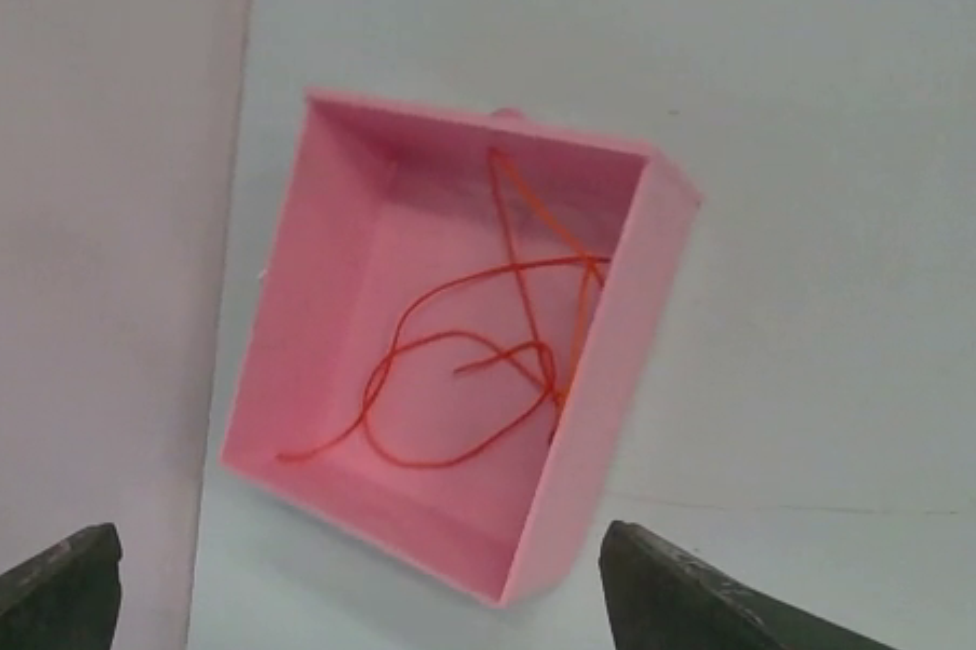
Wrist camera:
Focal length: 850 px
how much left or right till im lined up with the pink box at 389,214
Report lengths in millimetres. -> Right: 12 mm
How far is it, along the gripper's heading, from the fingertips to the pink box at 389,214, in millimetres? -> 261 mm
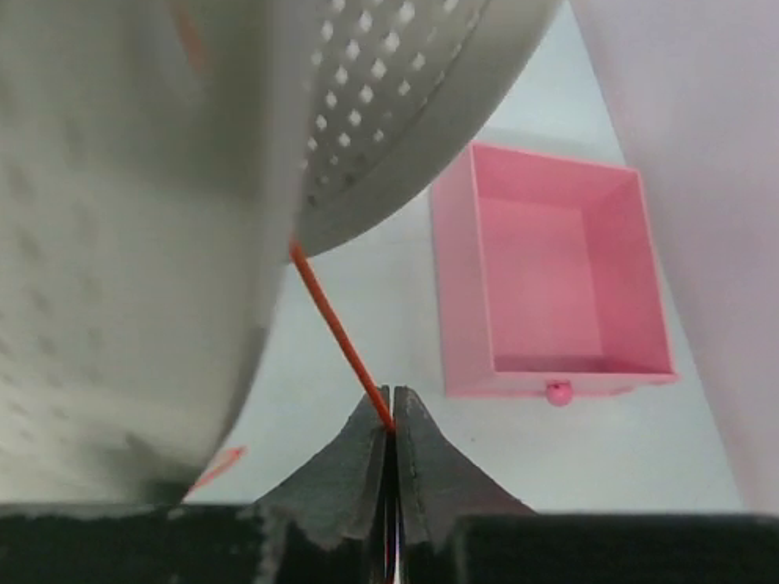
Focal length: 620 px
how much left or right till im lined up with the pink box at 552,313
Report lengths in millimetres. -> Right: 126 mm
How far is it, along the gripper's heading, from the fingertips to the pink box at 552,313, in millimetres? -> 242 mm
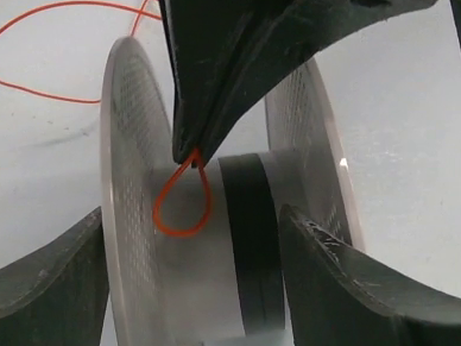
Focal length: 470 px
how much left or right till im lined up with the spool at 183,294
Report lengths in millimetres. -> Left: 6 mm
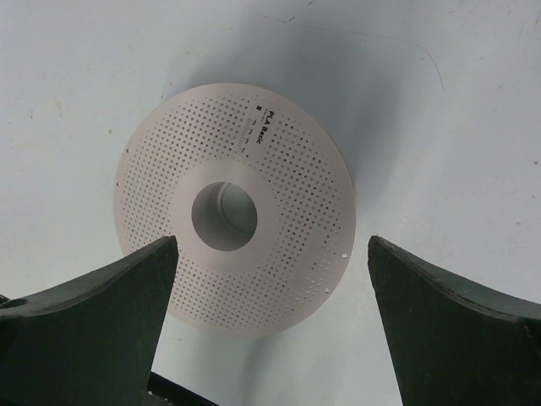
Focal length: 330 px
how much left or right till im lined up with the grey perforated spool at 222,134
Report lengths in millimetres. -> Left: 37 mm
